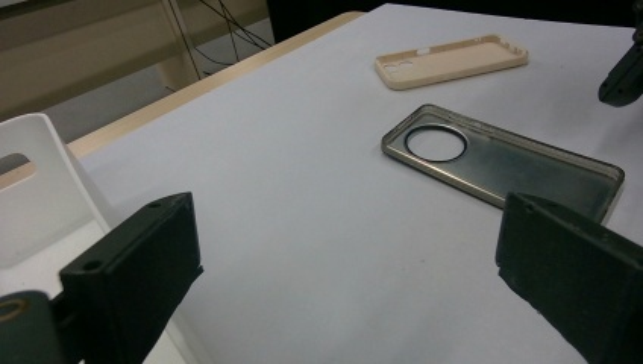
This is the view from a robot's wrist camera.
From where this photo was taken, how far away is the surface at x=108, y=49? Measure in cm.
138.3
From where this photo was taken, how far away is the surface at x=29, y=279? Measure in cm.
24.3
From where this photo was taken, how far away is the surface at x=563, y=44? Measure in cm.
40.6
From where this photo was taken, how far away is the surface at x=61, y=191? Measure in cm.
26.2
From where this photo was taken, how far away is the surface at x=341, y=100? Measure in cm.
37.7
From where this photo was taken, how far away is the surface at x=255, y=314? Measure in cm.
20.0
